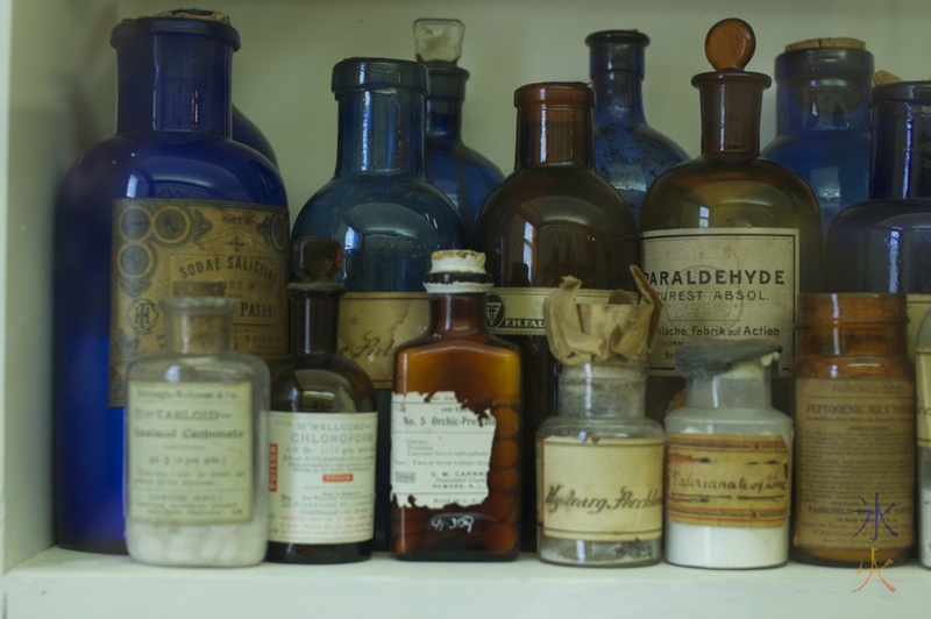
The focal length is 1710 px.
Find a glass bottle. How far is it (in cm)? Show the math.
Position in the image: (156, 244)
Endpoints: (77, 547), (212, 21)
Size in pixels = sqrt((212 - 77)^2 + (547 - 21)^2) = 543 px
Physical size ≈ 20.7 cm
Depth = focal length * physical size / size in pixels = 1710 * 20.7 / 543 = 65.2 cm
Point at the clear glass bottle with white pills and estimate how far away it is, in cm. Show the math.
Position in the image: (198, 441)
Endpoints: (196, 564), (200, 283)
Size in pixels = sqrt((200 - 196)^2 + (564 - 283)^2) = 281 px
Physical size ≈ 9.8 cm
Depth = focal length * physical size / size in pixels = 1710 * 9.8 / 281 = 59.6 cm
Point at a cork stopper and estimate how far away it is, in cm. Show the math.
Position in the image: (826, 43)
Endpoints: (786, 45), (864, 42)
Size in pixels = sqrt((864 - 786)^2 + (45 - 42)^2) = 78 px
Physical size ≈ 3.5 cm
Depth = focal length * physical size / size in pixels = 1710 * 3.5 / 78 = 76.7 cm
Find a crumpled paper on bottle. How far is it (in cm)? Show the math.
Position in the image: (602, 324)
Endpoints: (546, 328), (659, 319)
Size in pixels = sqrt((659 - 546)^2 + (328 - 319)^2) = 113 px
Physical size ≈ 4.1 cm
Depth = focal length * physical size / size in pixels = 1710 * 4.1 / 113 = 62.0 cm
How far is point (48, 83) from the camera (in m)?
0.661
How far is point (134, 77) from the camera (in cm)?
67.1
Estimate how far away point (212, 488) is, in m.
0.595
